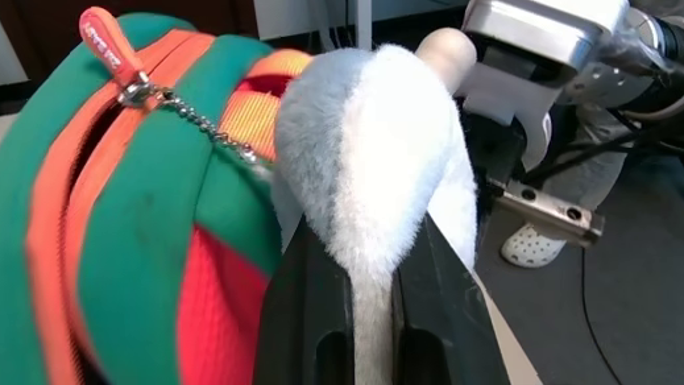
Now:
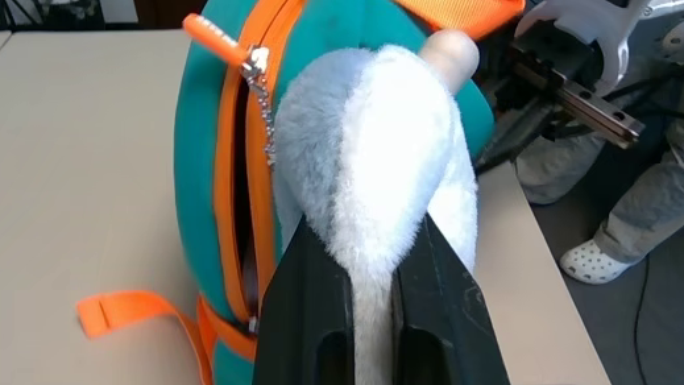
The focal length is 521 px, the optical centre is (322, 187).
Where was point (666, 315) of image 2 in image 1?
[608, 283]
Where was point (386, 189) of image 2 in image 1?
moved
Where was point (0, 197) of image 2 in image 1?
out of view
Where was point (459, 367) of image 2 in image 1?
on the gripper
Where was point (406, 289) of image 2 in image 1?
on the gripper
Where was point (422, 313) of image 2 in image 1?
on the gripper
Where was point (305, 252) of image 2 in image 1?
on the gripper
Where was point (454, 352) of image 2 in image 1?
on the gripper
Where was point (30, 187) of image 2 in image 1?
out of view
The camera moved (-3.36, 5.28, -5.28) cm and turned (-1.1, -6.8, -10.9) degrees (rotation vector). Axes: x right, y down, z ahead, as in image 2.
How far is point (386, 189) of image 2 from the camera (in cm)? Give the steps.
In image 1: it moved, so can't triangulate
Depth by eye ≈ 10.2 cm
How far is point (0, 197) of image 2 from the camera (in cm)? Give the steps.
In image 1: out of view, so can't triangulate
Depth by eye ≈ 46.9 cm
